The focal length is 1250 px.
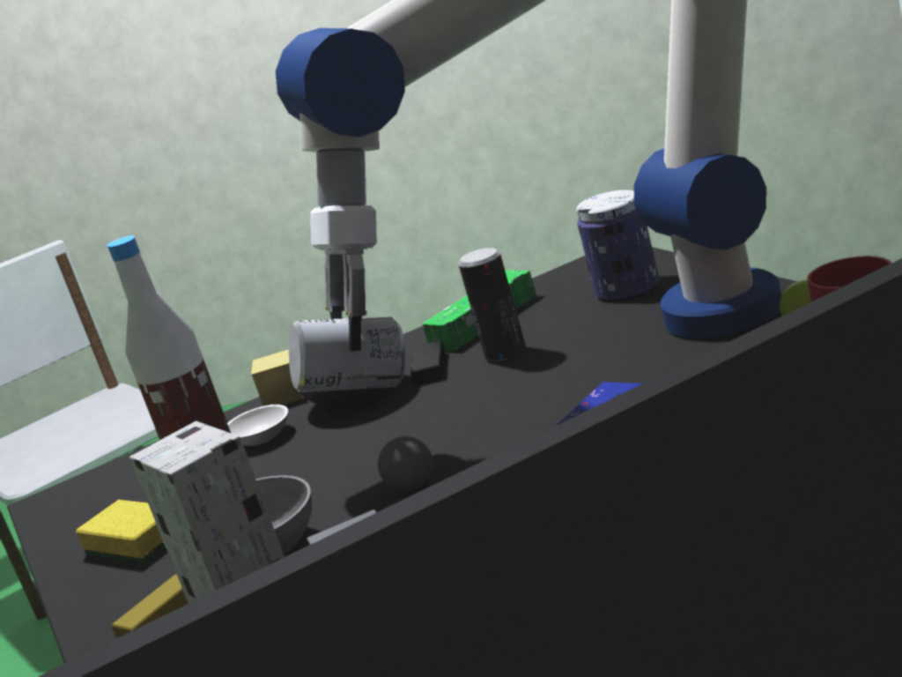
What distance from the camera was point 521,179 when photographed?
12.245 ft

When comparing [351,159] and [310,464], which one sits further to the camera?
[310,464]

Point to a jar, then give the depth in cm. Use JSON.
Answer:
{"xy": [617, 247], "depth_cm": 158.0}

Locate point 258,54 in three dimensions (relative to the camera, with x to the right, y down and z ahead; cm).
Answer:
(-57.0, -84.1, 368.8)

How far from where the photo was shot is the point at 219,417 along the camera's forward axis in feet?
4.520

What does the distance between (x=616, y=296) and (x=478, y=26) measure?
18.27 inches

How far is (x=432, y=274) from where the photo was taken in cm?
388.4

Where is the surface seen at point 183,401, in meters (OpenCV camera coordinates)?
(-0.288, 0.068, 1.343)

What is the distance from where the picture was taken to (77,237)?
3.988 meters

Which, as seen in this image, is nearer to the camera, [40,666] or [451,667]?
[451,667]

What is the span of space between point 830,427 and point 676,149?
2.126 ft

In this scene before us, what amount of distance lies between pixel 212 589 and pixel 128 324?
1.406 ft

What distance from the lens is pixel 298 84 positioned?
1.235 m

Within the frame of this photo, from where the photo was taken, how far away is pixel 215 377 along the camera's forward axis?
4.118 meters

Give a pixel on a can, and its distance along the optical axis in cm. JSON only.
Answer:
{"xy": [491, 305], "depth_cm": 149.9}

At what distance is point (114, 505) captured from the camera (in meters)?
1.367

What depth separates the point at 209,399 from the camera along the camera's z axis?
1.364 metres

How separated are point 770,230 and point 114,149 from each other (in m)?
2.015

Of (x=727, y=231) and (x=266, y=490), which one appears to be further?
(x=727, y=231)
